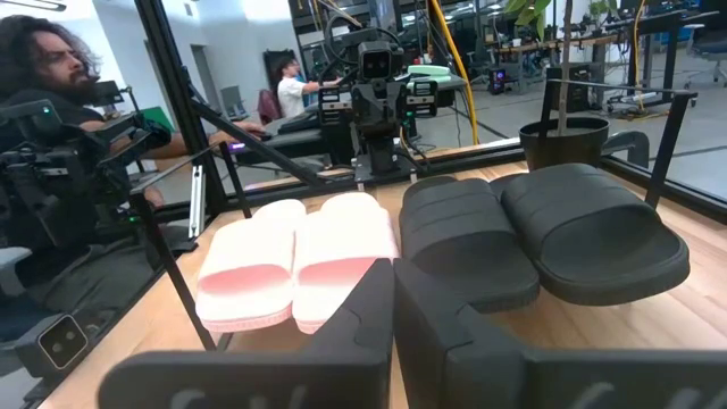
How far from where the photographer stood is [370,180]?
731mm

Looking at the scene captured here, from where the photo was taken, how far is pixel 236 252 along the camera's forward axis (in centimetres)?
34.2

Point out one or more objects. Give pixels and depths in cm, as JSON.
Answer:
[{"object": "table", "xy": [454, 350], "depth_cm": 5.9}]

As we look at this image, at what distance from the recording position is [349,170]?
2.688 ft

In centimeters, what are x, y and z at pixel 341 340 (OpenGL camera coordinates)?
(-0.3, -2.2, -6.0)

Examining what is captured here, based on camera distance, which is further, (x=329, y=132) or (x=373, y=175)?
(x=329, y=132)

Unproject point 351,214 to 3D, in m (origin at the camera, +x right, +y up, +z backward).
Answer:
(-0.009, -0.006, -0.361)

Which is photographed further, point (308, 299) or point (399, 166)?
point (399, 166)

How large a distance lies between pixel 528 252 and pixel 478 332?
252mm

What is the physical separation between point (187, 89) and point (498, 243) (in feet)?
2.105

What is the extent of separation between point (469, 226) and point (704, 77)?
19.410ft

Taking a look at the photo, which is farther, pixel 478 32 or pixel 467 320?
pixel 478 32

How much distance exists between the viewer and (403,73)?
0.659 metres

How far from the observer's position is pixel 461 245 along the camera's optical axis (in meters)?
0.294

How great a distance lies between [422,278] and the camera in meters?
0.089

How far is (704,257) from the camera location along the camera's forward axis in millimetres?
361

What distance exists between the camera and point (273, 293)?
1.015 ft

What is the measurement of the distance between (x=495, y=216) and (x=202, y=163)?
615 mm
